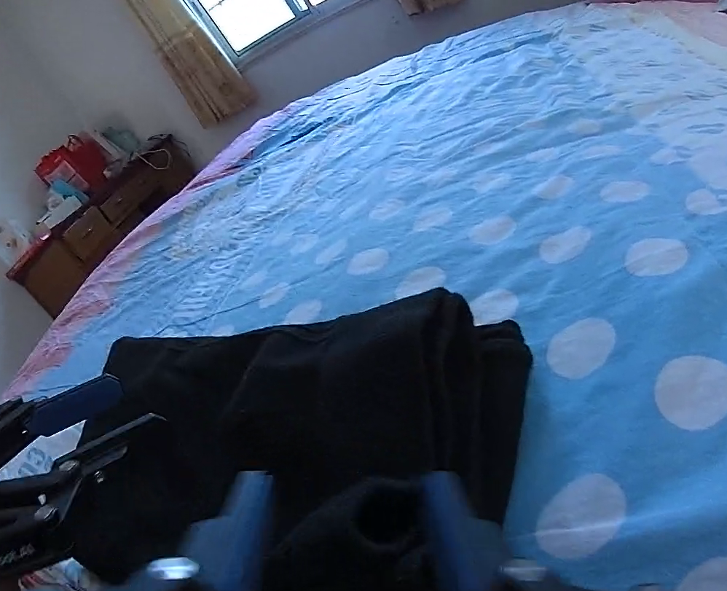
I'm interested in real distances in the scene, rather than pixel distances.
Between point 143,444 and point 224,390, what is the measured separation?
0.052m

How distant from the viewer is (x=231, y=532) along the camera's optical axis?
81mm

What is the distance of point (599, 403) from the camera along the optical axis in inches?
5.72

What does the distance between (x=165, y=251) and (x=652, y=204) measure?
2.313 ft

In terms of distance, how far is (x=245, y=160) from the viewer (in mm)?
1013

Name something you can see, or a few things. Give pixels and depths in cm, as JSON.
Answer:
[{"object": "wooden dresser", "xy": [98, 223], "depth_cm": 194.9}]

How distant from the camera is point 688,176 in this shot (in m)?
0.208

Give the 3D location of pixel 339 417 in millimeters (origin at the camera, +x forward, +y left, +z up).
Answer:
(162, 9, -45)

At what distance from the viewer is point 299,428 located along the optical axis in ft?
0.555

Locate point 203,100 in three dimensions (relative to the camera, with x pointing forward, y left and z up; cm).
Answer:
(230.8, 89.3, 115.6)

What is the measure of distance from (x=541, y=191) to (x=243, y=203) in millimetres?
490

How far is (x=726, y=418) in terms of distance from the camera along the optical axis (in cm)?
10.5

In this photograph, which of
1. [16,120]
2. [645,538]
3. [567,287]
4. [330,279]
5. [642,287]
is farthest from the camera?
[16,120]

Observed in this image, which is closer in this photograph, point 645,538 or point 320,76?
point 645,538

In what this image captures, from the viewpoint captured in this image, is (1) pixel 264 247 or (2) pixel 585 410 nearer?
(2) pixel 585 410

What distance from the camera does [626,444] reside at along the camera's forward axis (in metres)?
0.125

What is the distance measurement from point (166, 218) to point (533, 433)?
834mm

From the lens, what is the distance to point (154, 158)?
94.26 inches
